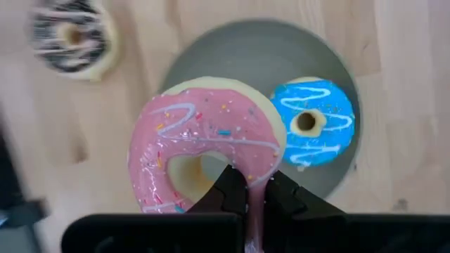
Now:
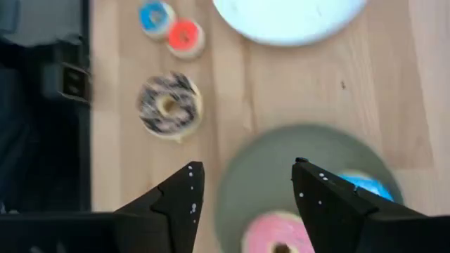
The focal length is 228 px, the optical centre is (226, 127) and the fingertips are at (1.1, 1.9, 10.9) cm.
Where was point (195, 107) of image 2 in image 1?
[105, 32]
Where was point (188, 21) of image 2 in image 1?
out of view
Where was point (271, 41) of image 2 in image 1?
out of view
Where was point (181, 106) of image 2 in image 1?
[86, 33]
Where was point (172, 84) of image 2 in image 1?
[66, 5]
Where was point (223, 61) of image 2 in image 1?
out of view
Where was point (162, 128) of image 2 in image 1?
[71, 65]
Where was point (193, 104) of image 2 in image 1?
[100, 27]
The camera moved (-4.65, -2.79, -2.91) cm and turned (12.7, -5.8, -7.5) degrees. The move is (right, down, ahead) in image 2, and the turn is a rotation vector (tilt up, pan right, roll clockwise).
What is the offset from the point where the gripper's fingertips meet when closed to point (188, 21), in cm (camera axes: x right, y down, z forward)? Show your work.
Match in image 1: out of view, so can't triangulate
Estimated depth ~ 28.6 cm
Right of the camera = (x - centre x) * depth / focal length = (188 - 226) * 28.6 / 228 = -4.8 cm
Down from the camera = (y - centre y) * depth / focal length = (21 - 127) * 28.6 / 228 = -13.3 cm
From the fingertips = (right, down, depth) - fingertips = (-4.8, -13.3, 28.6) - (1.1, 1.9, 10.9) = (-5.9, -15.2, 17.7) cm
Between the fingers? no
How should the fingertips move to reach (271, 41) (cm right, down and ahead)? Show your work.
Match in image 1: out of view, so can't triangulate
Estimated depth ~ 27.0 cm
Right of the camera = (x - centre x) * depth / focal length = (271 - 226) * 27.0 / 228 = 5.3 cm
Down from the camera = (y - centre y) * depth / focal length = (41 - 127) * 27.0 / 228 = -10.2 cm
From the fingertips = (right, down, depth) - fingertips = (5.3, -10.2, 27.0) - (1.1, 1.9, 10.9) = (4.2, -12.1, 16.1) cm
Between the fingers? no
